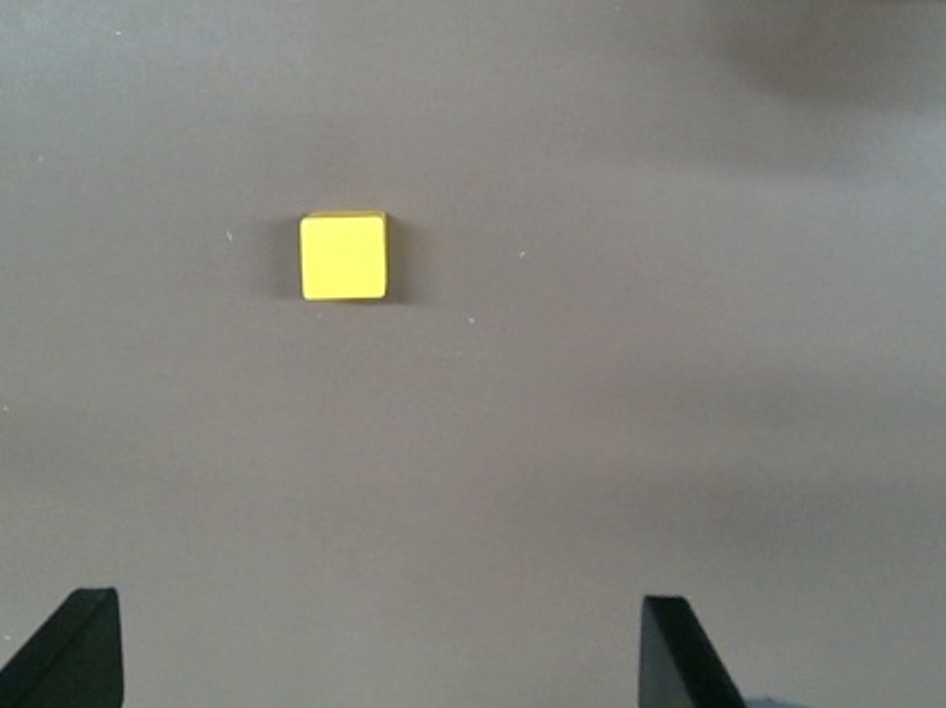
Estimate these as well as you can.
- the yellow block at pixel (342, 244) in-plane gripper correction: left: 4.9cm and up: 4.7cm
- forward distance from fingertips along the approach axis to the yellow block at pixel (342, 244): 37.8cm
